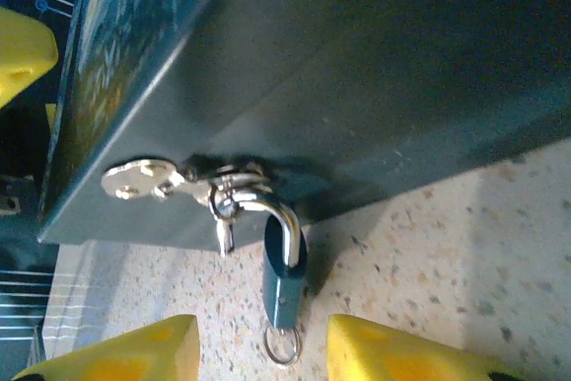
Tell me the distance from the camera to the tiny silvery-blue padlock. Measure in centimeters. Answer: 10.4
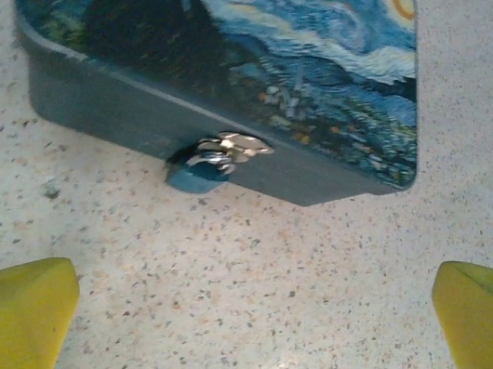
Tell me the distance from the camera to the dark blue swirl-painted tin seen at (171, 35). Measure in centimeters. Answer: 12.6
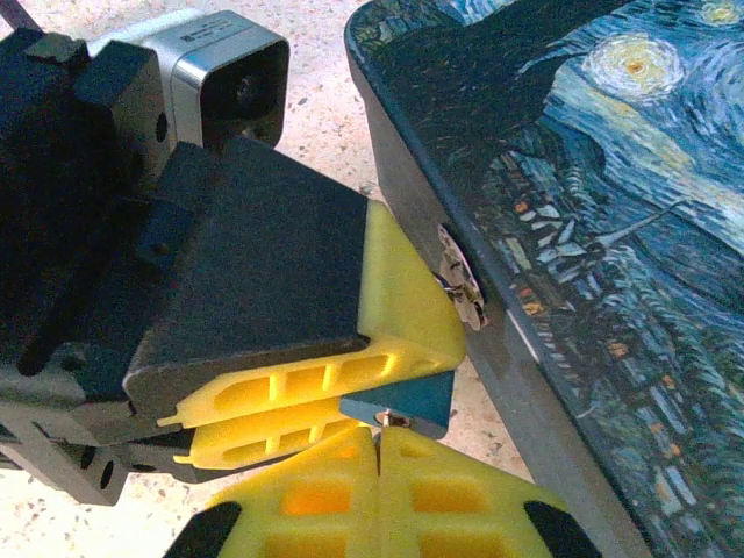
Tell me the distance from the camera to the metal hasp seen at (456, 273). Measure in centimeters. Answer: 11.5
